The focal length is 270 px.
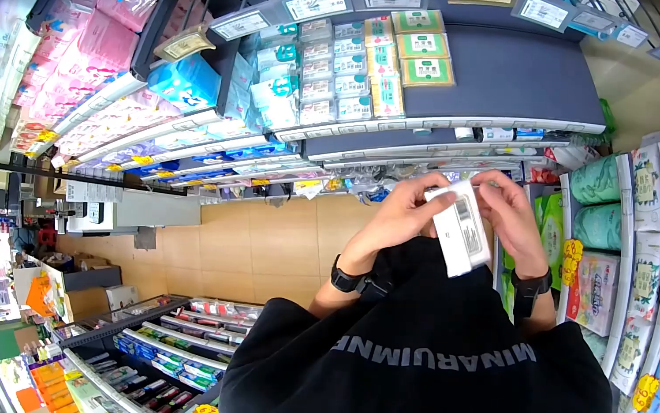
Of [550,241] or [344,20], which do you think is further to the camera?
[550,241]

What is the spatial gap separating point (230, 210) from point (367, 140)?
1.37m

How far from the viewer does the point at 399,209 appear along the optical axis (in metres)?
0.33

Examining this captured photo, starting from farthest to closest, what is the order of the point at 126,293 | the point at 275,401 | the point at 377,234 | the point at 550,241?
the point at 126,293 > the point at 550,241 > the point at 377,234 > the point at 275,401

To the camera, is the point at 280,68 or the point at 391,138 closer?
the point at 280,68

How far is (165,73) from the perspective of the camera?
1.151ft

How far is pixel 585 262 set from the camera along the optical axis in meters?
0.57

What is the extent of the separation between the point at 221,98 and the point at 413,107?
40.2 centimetres

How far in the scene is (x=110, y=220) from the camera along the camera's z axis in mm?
1153

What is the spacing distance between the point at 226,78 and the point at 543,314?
0.71 meters

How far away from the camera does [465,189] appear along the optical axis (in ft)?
1.08

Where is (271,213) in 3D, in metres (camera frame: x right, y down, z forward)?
(-0.385, 0.044, 1.760)

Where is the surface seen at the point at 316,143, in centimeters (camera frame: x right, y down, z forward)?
(-4.3, -19.7, 83.8)

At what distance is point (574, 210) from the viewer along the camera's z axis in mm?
654

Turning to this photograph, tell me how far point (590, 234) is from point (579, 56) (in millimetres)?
546

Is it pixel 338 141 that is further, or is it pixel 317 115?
pixel 338 141

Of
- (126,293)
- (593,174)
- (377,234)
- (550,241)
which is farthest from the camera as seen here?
(126,293)

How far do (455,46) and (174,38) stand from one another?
0.57 metres

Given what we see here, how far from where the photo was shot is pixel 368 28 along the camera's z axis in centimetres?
54.4

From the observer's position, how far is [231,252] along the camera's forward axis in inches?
71.78

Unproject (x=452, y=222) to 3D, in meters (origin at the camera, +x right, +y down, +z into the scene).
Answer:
(0.160, 0.021, 0.332)

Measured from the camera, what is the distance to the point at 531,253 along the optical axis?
0.986 ft

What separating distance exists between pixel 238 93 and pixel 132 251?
2419 mm
